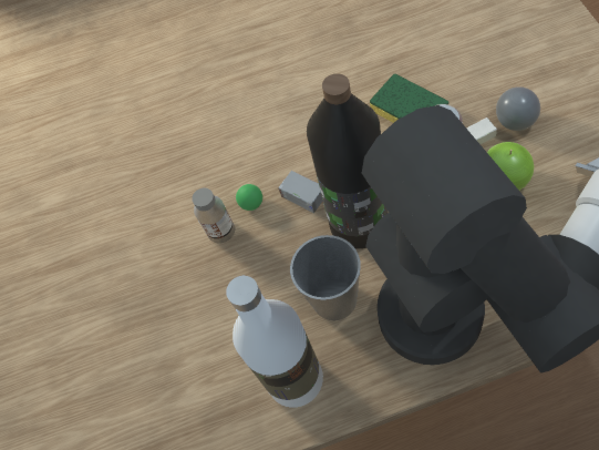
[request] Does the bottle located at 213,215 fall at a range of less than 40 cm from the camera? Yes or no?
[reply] no
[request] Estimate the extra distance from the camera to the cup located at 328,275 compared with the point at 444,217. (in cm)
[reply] 37.3 cm
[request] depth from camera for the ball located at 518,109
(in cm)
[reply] 96.6 cm
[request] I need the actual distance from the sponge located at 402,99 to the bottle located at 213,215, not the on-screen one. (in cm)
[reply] 35.8 cm
